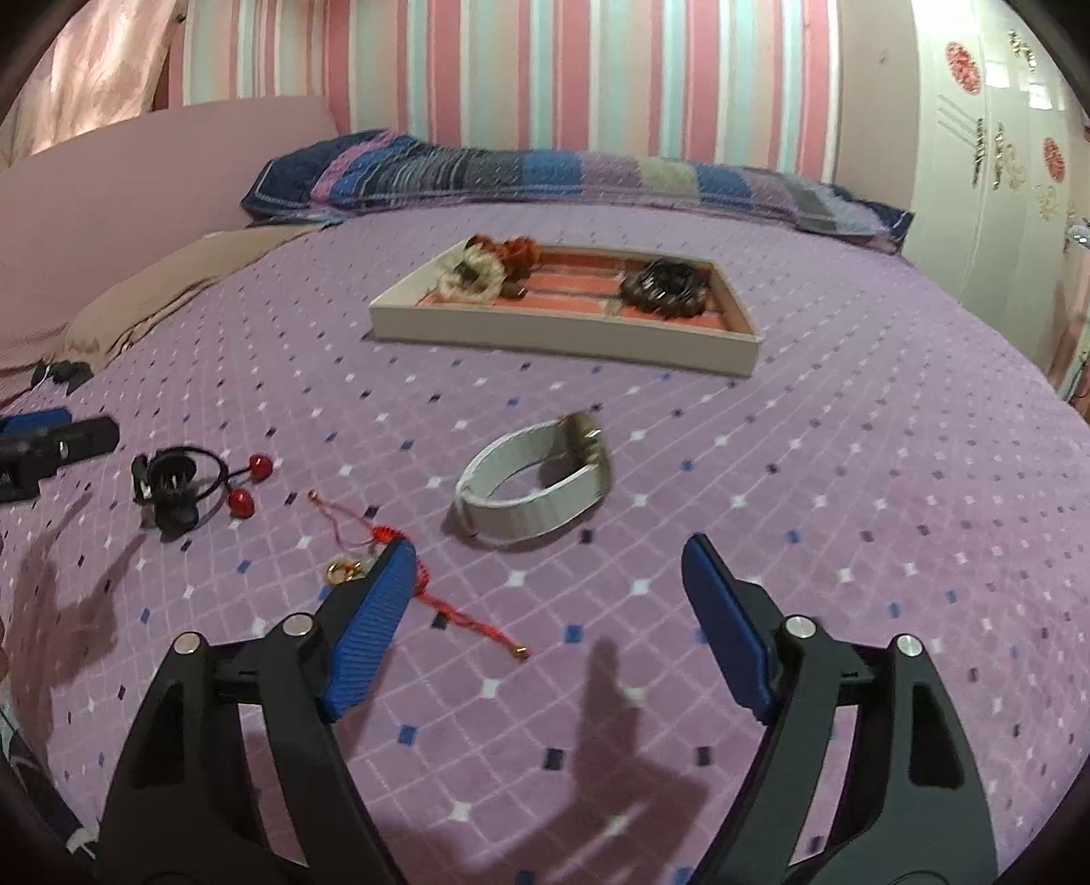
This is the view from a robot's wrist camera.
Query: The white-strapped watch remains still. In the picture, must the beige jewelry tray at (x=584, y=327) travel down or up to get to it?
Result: down
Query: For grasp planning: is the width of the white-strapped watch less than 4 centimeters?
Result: no
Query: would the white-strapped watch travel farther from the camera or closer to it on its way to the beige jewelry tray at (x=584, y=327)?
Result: farther
